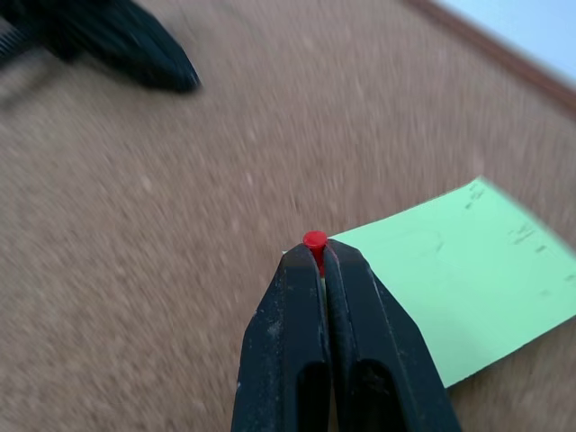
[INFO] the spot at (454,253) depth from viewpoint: 121 millimeters
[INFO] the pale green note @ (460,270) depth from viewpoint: 117 millimeters
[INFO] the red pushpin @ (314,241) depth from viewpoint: 96 millimeters
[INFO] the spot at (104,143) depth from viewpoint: 155 millimeters
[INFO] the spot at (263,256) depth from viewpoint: 123 millimeters
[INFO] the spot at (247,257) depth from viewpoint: 122 millimeters
